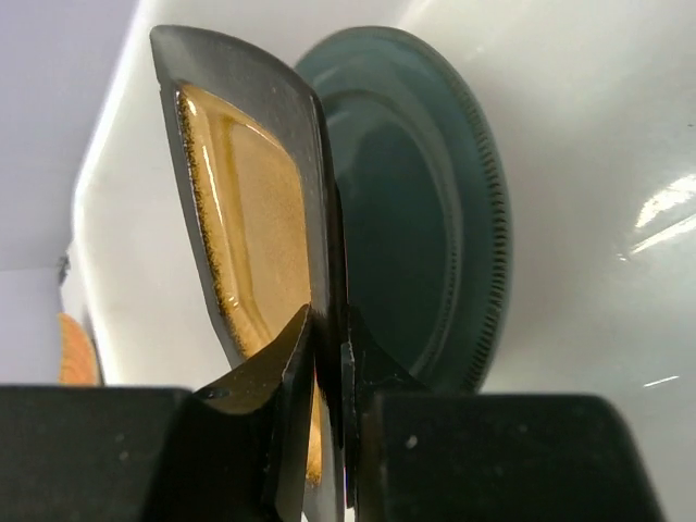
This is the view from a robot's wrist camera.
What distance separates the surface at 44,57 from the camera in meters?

0.503 m.

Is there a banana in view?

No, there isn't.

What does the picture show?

A dark gripper holds a dish with a dark rim and a shiny brown-gold inside, next to a blue-grey plate on a glossy white surface.

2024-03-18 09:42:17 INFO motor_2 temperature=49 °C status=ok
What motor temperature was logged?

The logged motor temperature was 49 °C.

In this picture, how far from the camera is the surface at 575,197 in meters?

0.188 m.

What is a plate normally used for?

Serving food

